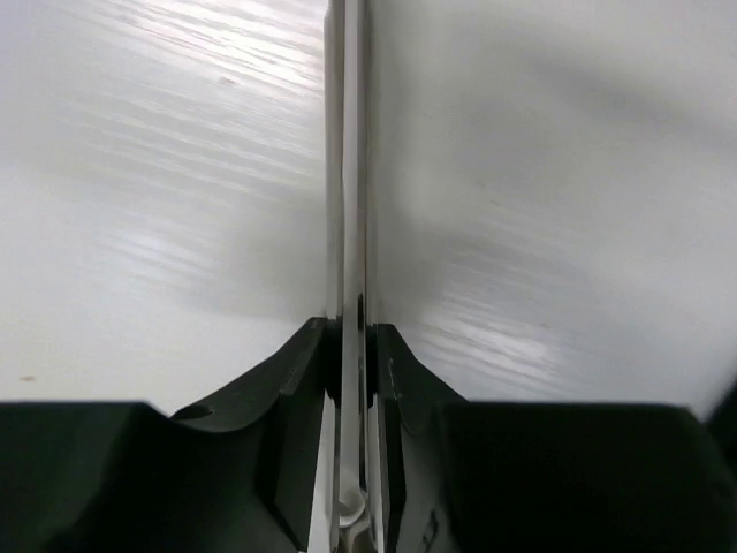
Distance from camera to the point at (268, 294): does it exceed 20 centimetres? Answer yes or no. no
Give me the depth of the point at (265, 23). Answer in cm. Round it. 12 centimetres or so.
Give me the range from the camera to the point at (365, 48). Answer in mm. Somewhere near 123 millimetres.
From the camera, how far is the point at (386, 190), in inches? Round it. I'd estimate 5 inches.
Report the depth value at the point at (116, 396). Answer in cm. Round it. That's 17 centimetres.
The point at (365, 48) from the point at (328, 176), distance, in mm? I get 37 millimetres.
